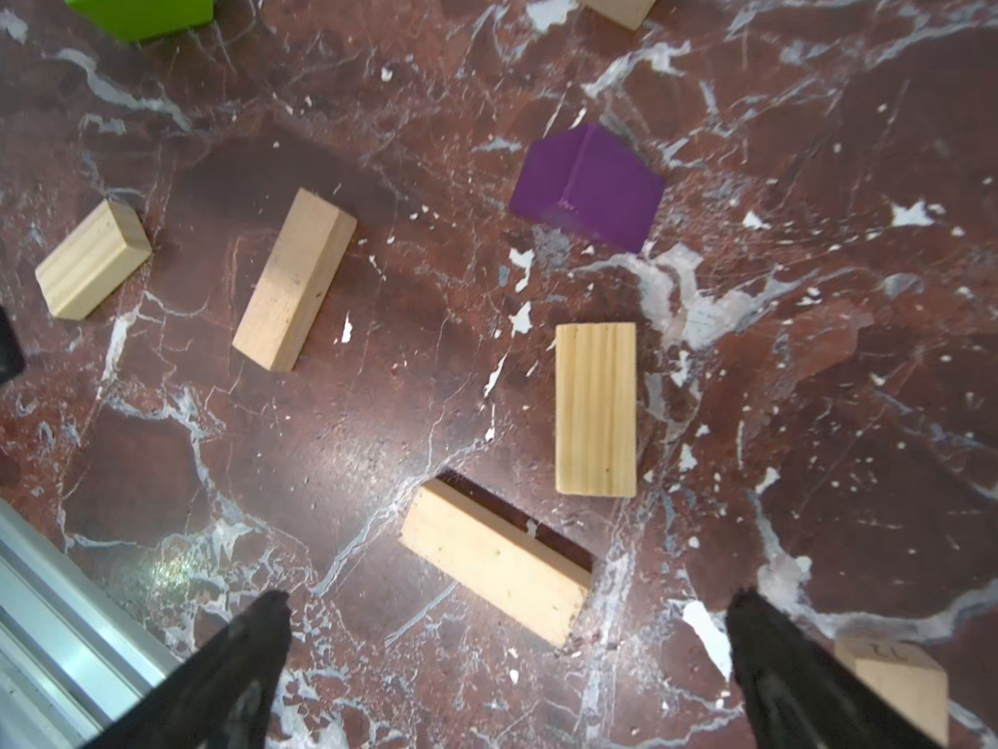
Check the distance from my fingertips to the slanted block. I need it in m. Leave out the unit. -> 0.082
